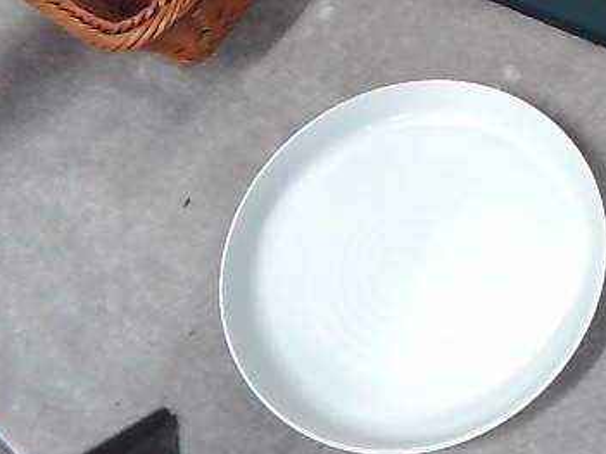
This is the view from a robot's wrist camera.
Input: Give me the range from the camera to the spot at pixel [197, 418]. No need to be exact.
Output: 39 cm
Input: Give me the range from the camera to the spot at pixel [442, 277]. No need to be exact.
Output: 36 cm
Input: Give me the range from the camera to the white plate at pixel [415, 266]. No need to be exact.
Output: 37 cm
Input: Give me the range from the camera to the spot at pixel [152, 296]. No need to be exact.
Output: 43 cm
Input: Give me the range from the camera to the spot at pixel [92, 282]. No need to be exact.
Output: 45 cm
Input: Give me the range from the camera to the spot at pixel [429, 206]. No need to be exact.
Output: 38 cm
